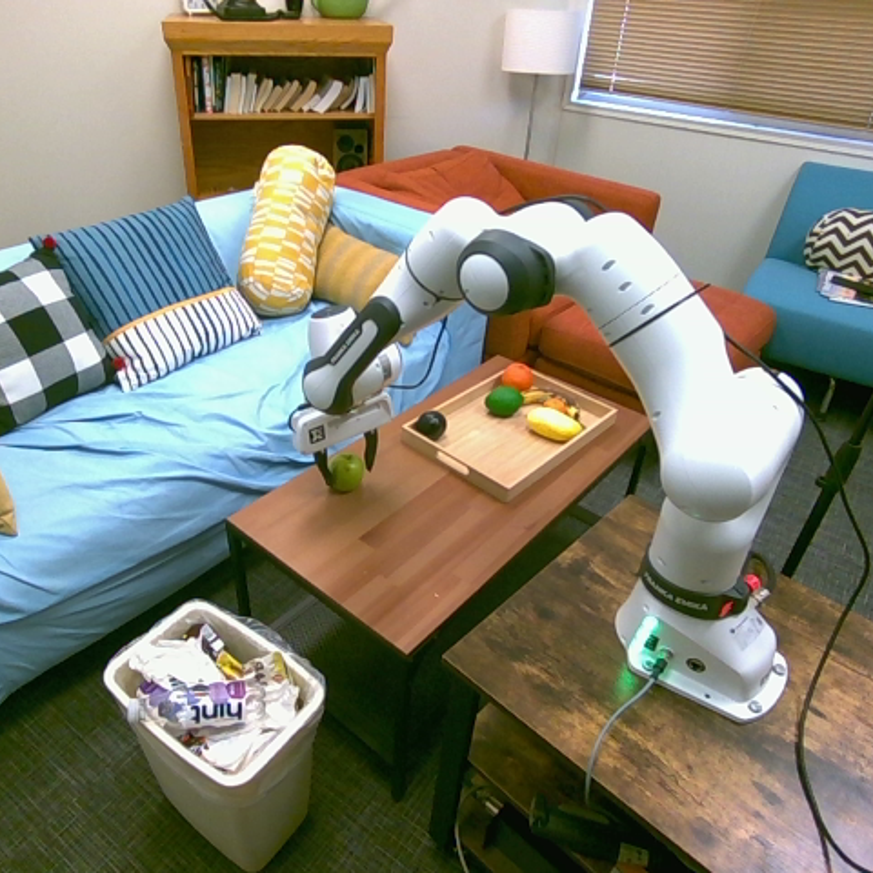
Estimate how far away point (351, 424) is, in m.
1.343
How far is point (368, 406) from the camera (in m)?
1.348
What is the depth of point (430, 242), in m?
0.961
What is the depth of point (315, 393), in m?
1.145
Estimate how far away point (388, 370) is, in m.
1.188
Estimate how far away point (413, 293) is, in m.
1.003
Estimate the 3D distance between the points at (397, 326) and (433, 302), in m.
0.061
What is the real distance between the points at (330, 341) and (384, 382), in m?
0.119
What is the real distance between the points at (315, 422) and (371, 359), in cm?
27.0
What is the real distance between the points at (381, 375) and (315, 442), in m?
0.213
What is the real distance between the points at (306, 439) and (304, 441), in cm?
0.5
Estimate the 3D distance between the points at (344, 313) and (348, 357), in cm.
15.8
